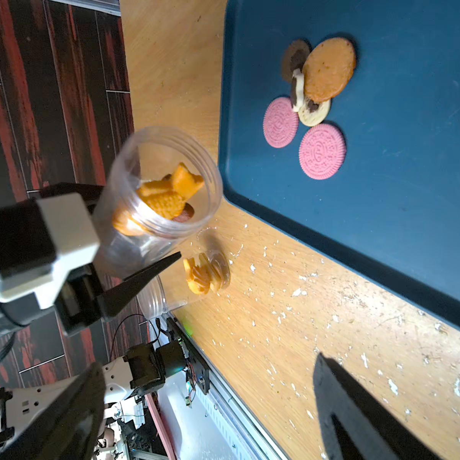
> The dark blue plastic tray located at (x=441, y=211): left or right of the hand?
Looks like right.
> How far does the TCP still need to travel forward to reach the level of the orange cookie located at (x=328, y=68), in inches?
About 6.5 in, forward only.
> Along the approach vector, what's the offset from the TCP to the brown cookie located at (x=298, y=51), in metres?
Around 0.200 m to go.
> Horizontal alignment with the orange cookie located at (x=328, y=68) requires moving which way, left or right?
The orange cookie located at (x=328, y=68)? right.
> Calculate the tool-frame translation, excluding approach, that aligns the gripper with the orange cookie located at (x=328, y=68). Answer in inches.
Move 3.6 in right and 4.0 in up.
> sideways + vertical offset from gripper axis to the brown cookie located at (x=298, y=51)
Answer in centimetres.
Go 7.6 cm right and 11.6 cm up.
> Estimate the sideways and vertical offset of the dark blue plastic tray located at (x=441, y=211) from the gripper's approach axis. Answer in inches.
Go 5.7 in right and 1.0 in up.
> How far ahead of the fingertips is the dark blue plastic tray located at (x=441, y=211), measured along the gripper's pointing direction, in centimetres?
I'd say 8.6 cm.
